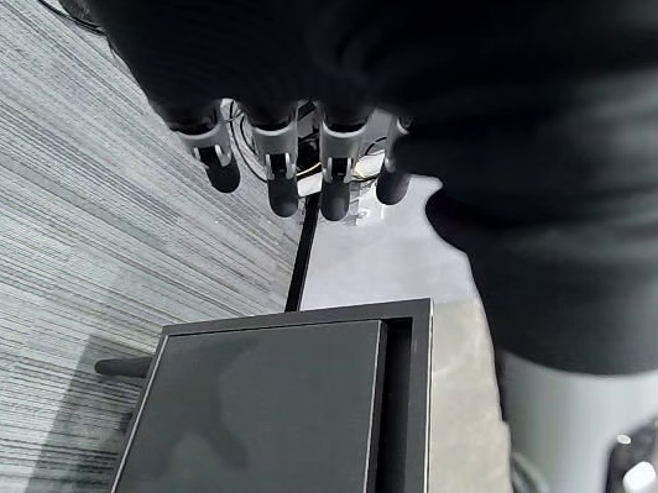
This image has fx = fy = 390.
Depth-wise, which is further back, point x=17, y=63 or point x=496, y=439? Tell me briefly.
I'd go with point x=17, y=63.
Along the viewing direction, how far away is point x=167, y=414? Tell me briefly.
Maybe 17.5 inches.
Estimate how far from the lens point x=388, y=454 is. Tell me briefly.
That's 11.5 inches.
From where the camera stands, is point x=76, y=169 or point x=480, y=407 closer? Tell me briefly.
I'd say point x=480, y=407.
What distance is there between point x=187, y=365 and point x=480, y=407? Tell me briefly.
13.3 inches or so.
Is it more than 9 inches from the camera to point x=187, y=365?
Yes.
